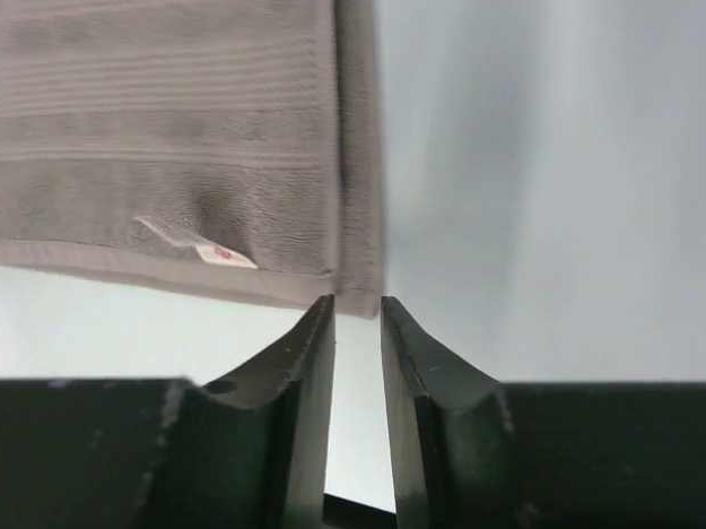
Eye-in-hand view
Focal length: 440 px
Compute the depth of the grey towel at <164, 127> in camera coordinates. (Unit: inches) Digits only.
8.2
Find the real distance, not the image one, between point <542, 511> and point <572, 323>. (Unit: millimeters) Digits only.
152
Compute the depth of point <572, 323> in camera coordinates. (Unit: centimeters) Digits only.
16.4
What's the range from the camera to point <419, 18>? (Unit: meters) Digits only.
0.150
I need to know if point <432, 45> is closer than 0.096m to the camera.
no
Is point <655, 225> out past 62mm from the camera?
yes
